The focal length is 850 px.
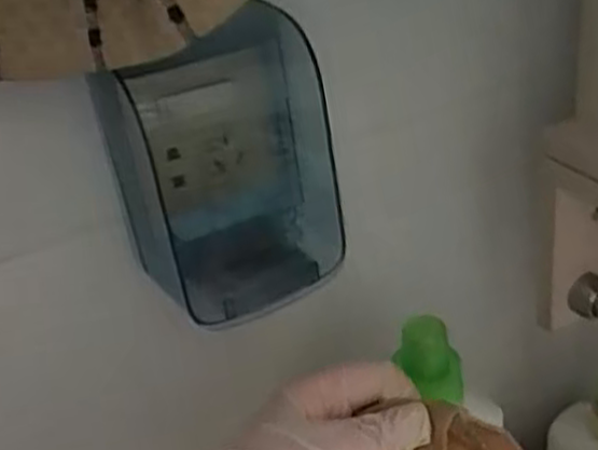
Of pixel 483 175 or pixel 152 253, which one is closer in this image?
pixel 152 253

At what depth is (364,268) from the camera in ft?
2.225

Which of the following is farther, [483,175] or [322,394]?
[483,175]

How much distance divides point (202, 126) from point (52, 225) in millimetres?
93

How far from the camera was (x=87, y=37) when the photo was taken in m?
0.381

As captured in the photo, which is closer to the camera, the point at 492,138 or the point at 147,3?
the point at 147,3

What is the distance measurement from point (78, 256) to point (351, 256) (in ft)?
0.811

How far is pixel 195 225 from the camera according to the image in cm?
50.9

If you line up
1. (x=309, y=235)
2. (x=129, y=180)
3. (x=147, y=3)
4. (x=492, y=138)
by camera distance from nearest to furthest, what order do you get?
(x=147, y=3) → (x=129, y=180) → (x=309, y=235) → (x=492, y=138)

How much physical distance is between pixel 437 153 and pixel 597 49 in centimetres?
16.2

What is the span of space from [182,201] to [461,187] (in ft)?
0.827

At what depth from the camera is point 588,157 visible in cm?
50.1

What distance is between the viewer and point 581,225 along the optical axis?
0.533m

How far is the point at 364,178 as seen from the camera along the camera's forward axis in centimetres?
63.0

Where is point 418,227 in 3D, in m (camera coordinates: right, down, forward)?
(0.096, 0.002, 0.671)

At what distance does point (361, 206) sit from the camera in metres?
0.649

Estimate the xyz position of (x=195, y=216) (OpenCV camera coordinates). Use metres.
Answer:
(-0.059, -0.005, 0.505)

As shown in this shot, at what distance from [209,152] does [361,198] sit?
0.638 feet

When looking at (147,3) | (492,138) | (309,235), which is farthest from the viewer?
(492,138)

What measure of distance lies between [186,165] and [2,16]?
136 mm

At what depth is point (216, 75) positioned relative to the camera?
18.05 inches

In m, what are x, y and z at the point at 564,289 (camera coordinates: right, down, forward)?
(0.176, 0.043, 0.547)

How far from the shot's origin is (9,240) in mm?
457
